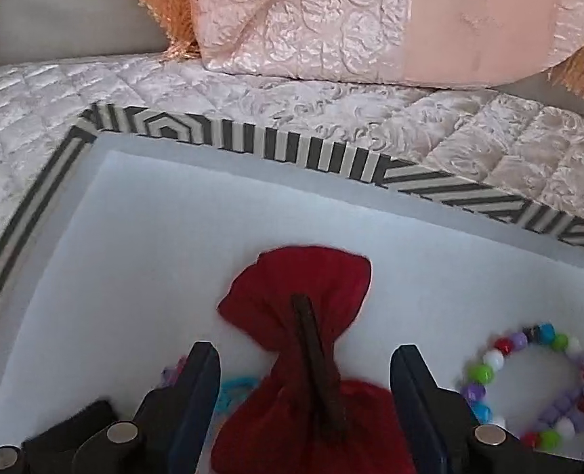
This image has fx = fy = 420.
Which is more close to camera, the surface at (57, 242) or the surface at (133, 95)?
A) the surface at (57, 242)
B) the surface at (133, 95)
A
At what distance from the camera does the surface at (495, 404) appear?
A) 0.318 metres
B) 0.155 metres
B
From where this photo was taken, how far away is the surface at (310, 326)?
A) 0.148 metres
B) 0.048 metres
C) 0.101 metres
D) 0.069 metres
A
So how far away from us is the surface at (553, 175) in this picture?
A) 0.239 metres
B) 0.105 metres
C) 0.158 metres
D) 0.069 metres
A
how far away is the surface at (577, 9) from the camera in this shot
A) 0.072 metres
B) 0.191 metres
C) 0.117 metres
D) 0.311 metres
B
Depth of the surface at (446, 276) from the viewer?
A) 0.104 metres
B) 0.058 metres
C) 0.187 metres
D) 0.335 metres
C
